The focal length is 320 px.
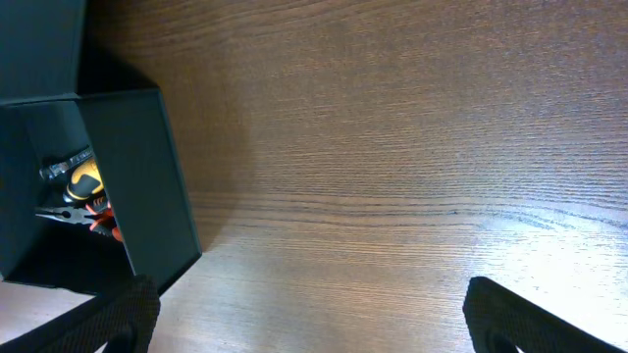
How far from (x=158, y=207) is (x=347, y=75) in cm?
20.4

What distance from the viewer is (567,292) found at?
25.2 cm

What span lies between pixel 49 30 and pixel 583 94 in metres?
0.367

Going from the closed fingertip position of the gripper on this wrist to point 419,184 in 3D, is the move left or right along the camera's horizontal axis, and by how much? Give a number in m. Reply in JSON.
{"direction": "right", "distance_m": 0.087}

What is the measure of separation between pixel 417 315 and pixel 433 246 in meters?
0.078

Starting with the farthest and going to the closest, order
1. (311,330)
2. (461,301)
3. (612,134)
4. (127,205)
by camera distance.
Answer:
(311,330) > (461,301) > (127,205) > (612,134)

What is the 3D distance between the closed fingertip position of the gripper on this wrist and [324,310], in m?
0.259

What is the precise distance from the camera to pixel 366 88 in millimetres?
241

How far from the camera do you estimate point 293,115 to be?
0.870ft

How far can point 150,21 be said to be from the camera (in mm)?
272

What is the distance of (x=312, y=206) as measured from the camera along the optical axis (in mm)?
291

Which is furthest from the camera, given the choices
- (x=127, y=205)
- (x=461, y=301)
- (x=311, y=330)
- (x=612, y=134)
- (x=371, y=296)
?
(x=311, y=330)

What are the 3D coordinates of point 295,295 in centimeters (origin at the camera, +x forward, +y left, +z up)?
(33.5, 1.6, -12.7)

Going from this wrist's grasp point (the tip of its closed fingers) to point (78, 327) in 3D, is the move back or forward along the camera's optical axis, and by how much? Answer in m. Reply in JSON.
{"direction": "back", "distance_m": 0.030}

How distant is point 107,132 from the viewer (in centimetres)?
24.1

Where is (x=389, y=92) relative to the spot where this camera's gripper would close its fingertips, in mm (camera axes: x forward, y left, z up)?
(143, -58, 97)

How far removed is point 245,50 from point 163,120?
105 mm

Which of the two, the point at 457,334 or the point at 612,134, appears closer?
the point at 612,134

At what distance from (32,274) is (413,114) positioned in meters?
0.417

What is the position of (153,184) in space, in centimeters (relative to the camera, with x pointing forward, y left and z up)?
(28.5, 14.2, -0.8)

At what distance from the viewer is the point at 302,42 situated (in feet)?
0.795

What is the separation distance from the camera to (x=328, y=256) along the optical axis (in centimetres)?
30.6

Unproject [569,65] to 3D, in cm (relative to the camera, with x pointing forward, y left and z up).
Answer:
(20.1, -16.5, 7.0)

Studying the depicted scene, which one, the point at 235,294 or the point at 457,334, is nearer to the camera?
the point at 457,334

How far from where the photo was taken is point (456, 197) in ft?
0.822

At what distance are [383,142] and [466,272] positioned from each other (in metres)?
0.134

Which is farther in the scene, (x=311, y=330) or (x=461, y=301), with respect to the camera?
(x=311, y=330)
